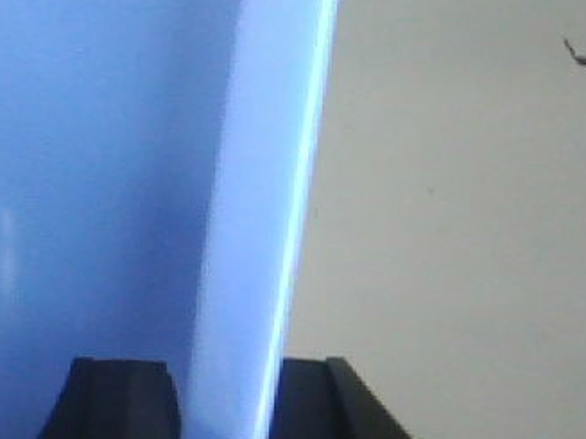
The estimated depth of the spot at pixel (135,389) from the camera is 0.100m.
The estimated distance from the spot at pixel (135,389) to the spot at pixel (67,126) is 0.092m.
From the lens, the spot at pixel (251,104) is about 0.117m away.
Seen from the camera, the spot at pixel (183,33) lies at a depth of 0.181m.
